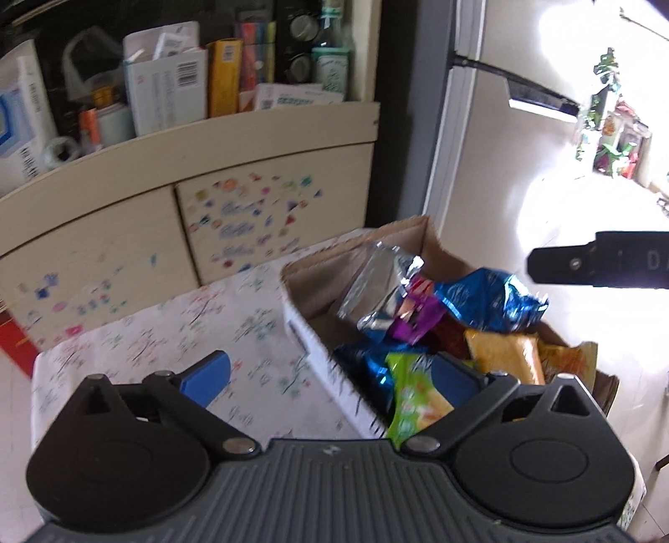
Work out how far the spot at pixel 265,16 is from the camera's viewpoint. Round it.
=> It's roughly 28 cm from the lens.
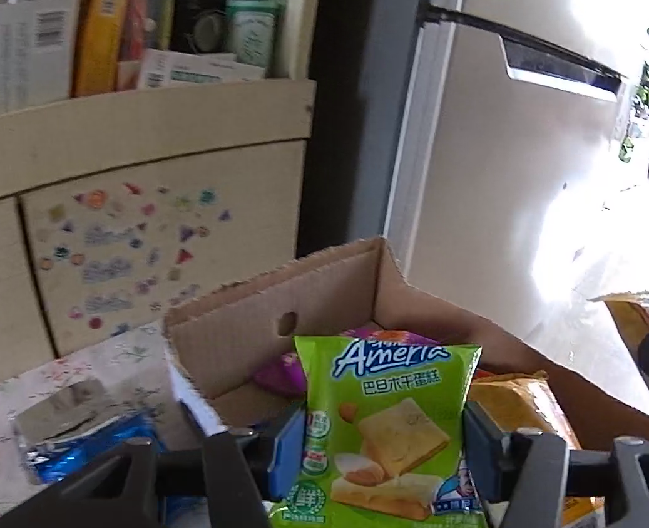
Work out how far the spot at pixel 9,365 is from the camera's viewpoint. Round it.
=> It's roughly 32 cm from the lens.
